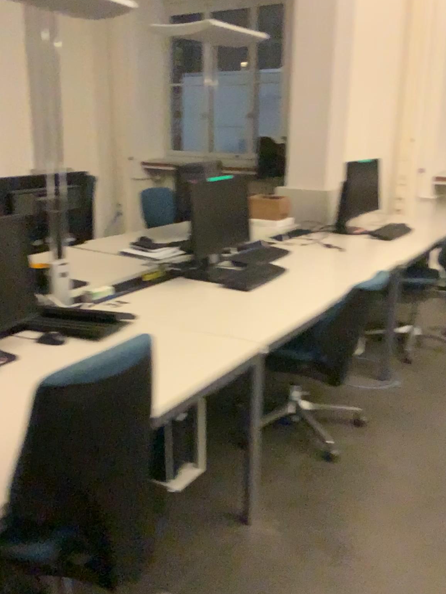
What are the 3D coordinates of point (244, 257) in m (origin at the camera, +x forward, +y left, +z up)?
(3.36, -0.12, 0.22)

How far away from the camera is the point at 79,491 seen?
4.35 ft

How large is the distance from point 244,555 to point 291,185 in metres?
3.24

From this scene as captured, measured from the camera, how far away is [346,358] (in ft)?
12.3

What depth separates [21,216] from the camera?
2.29 metres

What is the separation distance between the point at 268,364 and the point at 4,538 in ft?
6.64

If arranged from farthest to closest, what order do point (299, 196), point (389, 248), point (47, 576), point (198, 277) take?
point (299, 196) > point (389, 248) > point (198, 277) > point (47, 576)

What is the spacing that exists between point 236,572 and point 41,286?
1469 millimetres

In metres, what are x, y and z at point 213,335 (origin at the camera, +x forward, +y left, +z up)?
(2.21, 0.04, -0.14)

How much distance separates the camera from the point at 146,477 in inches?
94.4

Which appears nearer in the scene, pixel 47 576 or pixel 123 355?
pixel 123 355

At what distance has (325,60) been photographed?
4563 millimetres

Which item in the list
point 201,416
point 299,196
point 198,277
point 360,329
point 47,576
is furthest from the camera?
point 299,196

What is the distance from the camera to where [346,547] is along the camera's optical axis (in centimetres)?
220

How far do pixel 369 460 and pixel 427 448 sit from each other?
314 millimetres

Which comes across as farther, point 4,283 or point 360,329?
point 360,329

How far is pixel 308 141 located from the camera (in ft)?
15.5

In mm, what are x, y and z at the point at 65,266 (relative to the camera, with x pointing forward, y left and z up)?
(3167, 822, 161)

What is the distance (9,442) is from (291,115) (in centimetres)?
383

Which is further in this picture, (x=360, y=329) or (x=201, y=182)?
(x=360, y=329)

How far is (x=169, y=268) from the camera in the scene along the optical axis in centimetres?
311

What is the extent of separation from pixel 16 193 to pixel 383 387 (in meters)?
2.23

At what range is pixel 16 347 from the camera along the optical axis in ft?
6.70
